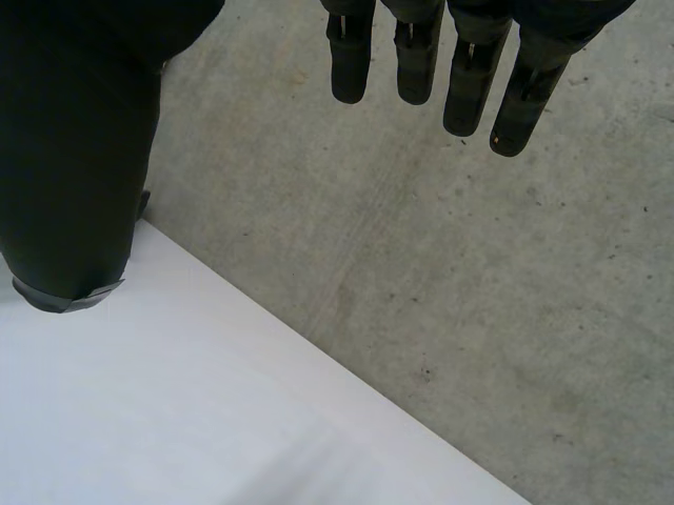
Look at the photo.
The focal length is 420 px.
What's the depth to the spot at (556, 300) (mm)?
602 millimeters from the camera.
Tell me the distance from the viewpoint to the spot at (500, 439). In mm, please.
Around 629 millimeters.
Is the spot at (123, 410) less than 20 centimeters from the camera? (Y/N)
N
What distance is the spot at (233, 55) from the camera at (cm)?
Looks like 83.0 centimeters.
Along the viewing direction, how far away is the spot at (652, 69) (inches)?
22.0 inches or so.
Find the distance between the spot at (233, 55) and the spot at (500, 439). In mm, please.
Roughly 844 millimeters in a straight line.
